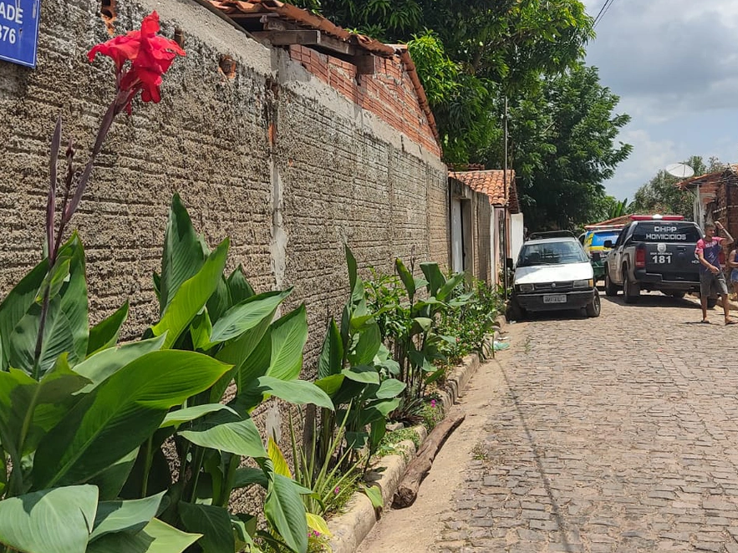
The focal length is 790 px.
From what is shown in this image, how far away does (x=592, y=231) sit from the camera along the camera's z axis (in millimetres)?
28687

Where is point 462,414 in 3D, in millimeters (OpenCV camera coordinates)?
(866, 1283, 7415)

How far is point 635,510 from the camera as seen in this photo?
498cm

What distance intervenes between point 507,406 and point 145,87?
21.8ft

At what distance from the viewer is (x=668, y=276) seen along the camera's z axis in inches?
686

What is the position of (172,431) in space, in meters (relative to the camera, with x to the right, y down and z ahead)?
(-0.61, 0.48, 2.45)

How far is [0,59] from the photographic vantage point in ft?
7.86

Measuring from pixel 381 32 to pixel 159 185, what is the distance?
11912 mm

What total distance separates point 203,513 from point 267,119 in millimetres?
2670

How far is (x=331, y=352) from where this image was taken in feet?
16.6

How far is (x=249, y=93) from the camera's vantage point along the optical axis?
440 cm

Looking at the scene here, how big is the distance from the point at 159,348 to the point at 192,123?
186 cm

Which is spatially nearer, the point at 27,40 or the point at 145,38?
the point at 145,38

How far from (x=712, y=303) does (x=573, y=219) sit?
664 inches

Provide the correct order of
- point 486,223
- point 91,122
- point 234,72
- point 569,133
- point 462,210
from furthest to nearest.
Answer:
point 569,133
point 486,223
point 462,210
point 234,72
point 91,122

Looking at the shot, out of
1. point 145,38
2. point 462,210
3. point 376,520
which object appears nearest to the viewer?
point 145,38

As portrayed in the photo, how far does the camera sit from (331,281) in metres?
5.93

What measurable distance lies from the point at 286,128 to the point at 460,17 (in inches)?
447

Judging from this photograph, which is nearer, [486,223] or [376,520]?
[376,520]

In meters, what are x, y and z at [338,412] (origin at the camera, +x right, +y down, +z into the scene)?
(-0.20, 0.91, 5.30)

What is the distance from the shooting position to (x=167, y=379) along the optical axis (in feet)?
6.26

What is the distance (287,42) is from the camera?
4.85 meters

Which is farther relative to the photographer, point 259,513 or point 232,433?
point 259,513
